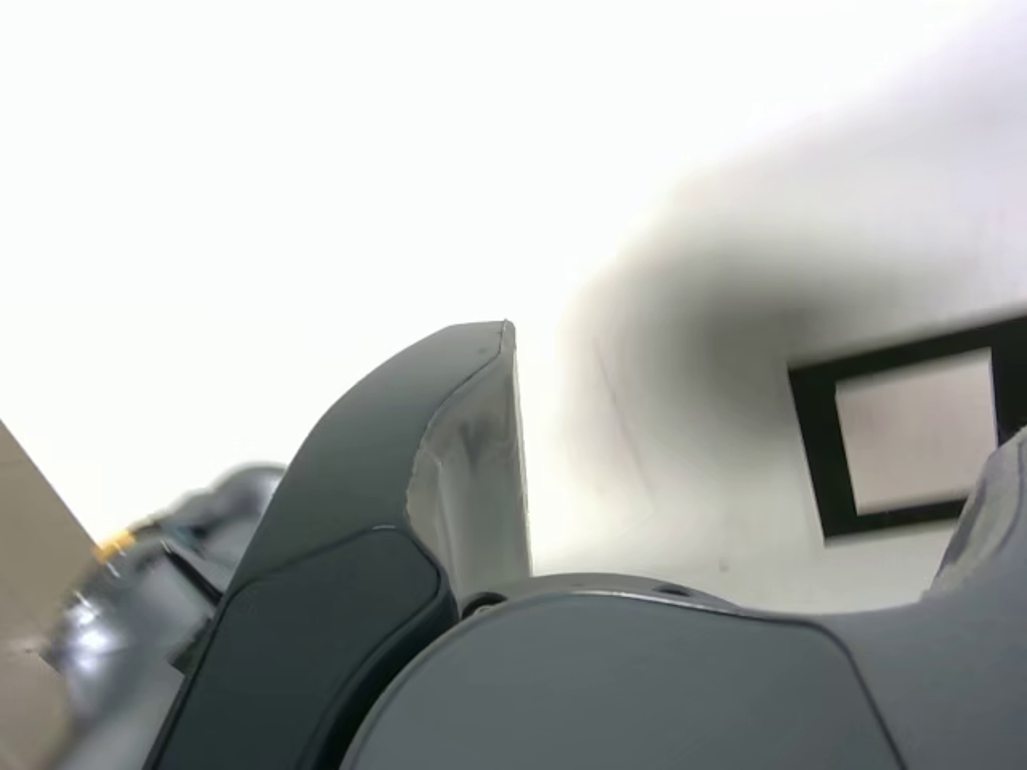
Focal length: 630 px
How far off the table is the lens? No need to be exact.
approximately 275 millimeters
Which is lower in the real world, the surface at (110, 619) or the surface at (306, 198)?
the surface at (306, 198)
